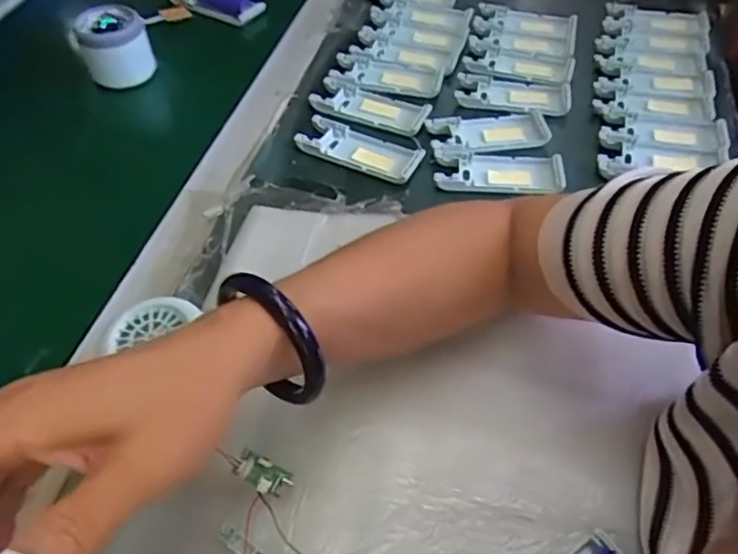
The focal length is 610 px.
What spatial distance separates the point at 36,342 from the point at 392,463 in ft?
2.761

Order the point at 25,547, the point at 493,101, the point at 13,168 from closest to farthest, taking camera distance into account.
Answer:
the point at 25,547 < the point at 493,101 < the point at 13,168

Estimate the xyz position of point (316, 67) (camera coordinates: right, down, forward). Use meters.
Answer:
(-0.049, -0.198, 0.585)

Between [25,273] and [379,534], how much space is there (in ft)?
2.698

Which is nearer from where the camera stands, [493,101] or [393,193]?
[393,193]

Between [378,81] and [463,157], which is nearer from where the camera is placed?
[463,157]

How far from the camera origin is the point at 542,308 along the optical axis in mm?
367

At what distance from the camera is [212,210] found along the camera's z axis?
0.472 meters

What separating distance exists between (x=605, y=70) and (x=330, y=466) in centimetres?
46.9

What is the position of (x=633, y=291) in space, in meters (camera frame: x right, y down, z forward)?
(0.125, 0.007, 0.281)

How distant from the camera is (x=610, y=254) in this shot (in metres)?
0.291

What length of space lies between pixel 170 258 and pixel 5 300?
663 mm

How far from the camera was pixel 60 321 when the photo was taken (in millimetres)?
975

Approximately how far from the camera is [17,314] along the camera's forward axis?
960mm

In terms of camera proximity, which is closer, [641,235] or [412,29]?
[641,235]

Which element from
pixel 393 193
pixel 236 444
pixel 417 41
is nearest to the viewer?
pixel 236 444

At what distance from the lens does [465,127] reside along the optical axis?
0.534m

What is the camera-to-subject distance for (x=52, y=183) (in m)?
0.881

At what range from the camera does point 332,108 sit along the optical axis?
55.7cm

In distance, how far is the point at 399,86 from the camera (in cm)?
57.9

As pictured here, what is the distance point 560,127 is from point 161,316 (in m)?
0.387

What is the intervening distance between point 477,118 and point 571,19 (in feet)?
0.615

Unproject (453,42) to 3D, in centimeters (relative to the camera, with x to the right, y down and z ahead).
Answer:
(8.7, -24.0, 62.5)
